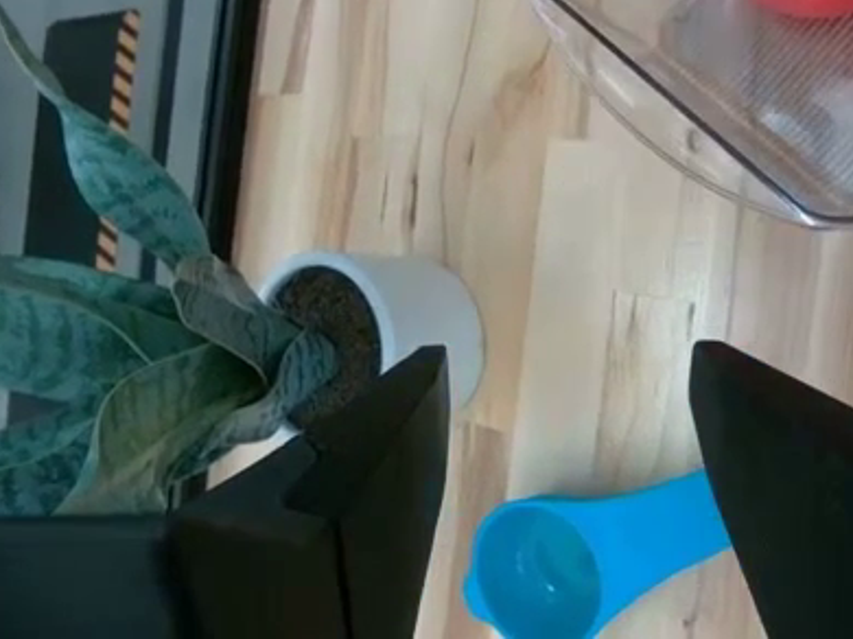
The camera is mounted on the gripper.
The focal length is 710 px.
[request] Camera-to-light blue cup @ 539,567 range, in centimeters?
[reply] 32.9
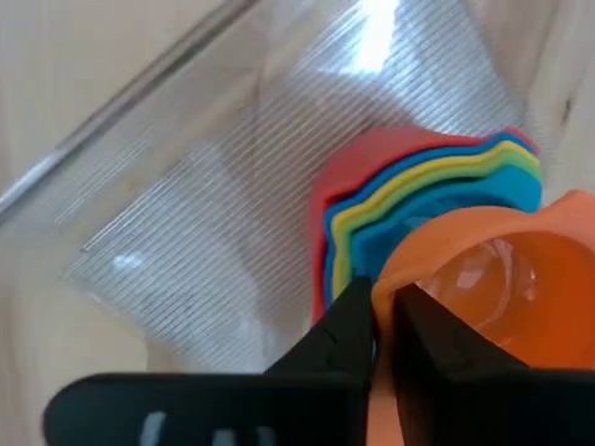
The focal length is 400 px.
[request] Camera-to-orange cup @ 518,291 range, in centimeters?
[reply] 13.7
